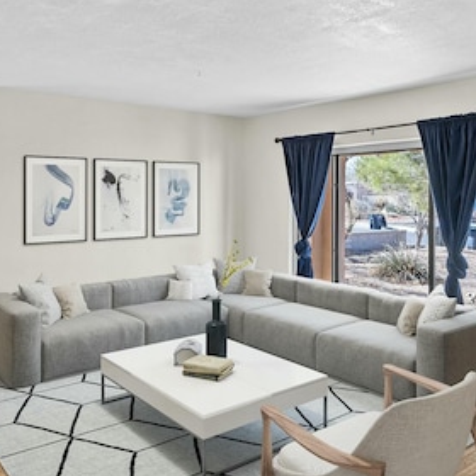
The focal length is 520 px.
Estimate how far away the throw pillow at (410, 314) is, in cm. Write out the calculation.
Endpoints: (416, 296), (403, 335)
True span ~ 31.8 cm
Span in the image = sqrt((416 - 403)**2 + (335 - 296)**2) = 41 px
Distance = focal length * true span / span in the image = 520 * 31.8 / 41 = 403.3 cm
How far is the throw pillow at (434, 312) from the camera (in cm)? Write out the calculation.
Endpoints: (418, 317), (457, 305)
True span ~ 30.4 cm
Span in the image = sqrt((457 - 418)**2 + (317 - 305)**2) = 41 px
Distance = focal length * true span / span in the image = 520 * 30.4 / 41 = 385.6 cm
